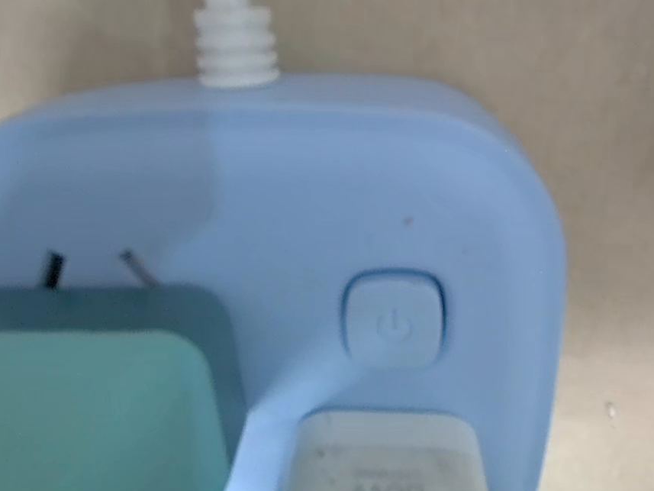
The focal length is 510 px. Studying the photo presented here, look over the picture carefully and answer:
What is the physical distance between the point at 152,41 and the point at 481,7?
5.1cm

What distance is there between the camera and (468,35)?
0.078 metres

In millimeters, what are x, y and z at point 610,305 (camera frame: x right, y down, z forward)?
(55, 11, 94)

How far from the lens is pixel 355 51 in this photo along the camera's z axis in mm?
82

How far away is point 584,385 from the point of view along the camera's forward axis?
0.102m

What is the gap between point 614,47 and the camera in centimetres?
7.5

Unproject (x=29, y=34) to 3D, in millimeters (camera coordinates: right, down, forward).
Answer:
(-46, -31, 88)

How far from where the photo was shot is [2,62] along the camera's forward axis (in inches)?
3.55

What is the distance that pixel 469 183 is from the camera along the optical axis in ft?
0.221

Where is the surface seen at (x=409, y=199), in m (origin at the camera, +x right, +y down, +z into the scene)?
(0.011, -0.006, 0.069)

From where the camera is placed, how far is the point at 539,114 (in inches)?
3.20

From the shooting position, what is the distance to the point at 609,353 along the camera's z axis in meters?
0.098

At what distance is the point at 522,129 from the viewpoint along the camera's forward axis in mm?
83
